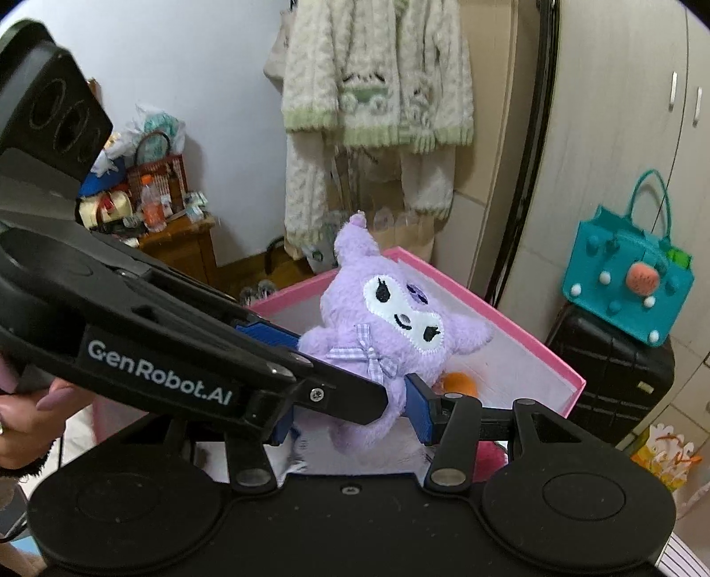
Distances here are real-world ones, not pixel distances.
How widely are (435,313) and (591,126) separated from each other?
2.612 ft

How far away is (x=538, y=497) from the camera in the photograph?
0.04 meters

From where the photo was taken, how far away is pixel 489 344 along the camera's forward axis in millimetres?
250

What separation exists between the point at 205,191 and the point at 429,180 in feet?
2.87

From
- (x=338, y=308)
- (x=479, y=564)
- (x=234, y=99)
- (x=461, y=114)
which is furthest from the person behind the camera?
(x=234, y=99)

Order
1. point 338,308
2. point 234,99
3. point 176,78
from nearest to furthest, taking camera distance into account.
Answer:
point 338,308 < point 176,78 < point 234,99

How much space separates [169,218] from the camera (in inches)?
35.12

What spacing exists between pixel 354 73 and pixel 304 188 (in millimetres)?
330

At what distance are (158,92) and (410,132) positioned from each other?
0.90m

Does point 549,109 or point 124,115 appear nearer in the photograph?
point 549,109

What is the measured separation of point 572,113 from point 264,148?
3.762 feet

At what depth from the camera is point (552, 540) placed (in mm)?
34

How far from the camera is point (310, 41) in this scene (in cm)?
54.8

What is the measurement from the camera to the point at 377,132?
72.9 centimetres

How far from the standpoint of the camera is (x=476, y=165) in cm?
95.6

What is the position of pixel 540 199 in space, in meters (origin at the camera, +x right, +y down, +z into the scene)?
(0.512, -0.295, 0.749)

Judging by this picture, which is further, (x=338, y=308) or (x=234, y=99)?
(x=234, y=99)

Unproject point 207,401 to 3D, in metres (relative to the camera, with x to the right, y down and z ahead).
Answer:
(-0.030, 0.020, 0.064)

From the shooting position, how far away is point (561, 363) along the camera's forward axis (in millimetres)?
198

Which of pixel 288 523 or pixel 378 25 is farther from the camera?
pixel 378 25

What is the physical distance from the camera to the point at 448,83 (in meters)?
0.73

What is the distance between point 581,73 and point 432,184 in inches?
24.45

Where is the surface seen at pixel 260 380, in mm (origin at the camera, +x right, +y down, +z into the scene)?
(-20, 16, 70)
